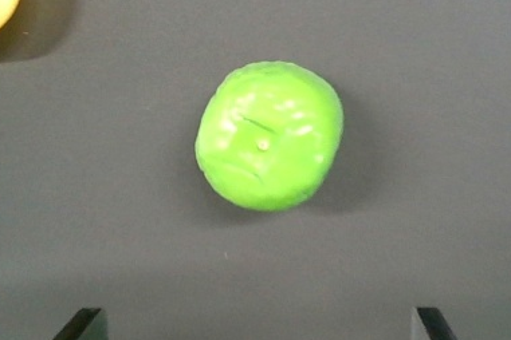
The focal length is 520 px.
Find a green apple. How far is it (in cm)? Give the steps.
Position in the image: (268, 137)
Opposite edges: (243, 208), (295, 63)
Apparent size = sqrt((295 - 243)^2 + (208 - 63)^2) = 154 px
Real size: about 7.3 cm
Depth = focal length * real size / apparent size = 520 * 7.3 / 154 = 24.6 cm
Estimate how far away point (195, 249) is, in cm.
30.7
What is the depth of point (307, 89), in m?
0.237
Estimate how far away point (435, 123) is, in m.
0.291
